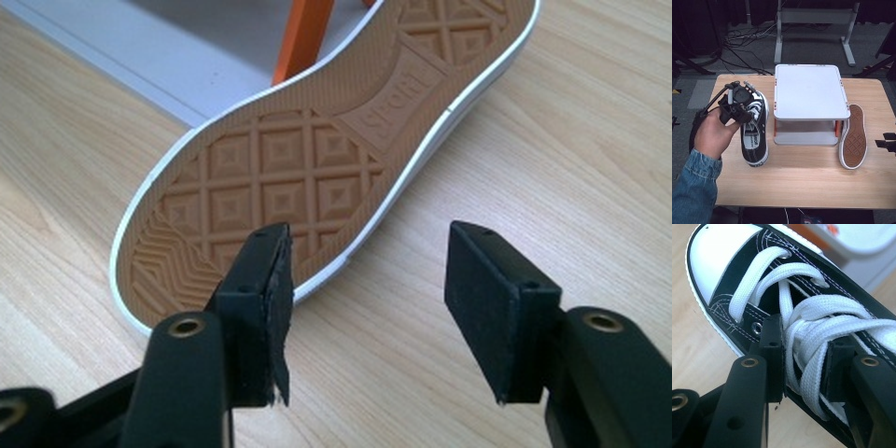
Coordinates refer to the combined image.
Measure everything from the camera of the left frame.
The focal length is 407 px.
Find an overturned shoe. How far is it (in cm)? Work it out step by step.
Position in the image: (316, 159)
Endpoints: (272, 88), (382, 217)
Size in the image = sqrt((382 - 272)^2 + (217 - 88)^2) = 170 px
True size ≈ 7.7 cm
Distance from the camera = focal length * true size / size in the image = 407 * 7.7 / 170 = 18.4 cm
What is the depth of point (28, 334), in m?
0.21
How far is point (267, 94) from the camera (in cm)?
18.4
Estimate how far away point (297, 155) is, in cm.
18.2
